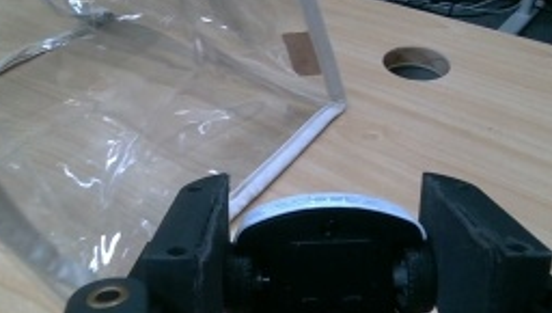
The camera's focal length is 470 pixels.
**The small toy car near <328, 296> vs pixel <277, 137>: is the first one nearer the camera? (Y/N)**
Y

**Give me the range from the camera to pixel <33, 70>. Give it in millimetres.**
362

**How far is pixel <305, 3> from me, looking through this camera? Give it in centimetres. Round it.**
26

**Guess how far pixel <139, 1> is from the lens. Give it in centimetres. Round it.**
45

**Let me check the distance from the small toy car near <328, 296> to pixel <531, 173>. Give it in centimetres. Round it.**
22

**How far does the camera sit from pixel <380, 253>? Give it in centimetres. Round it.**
9

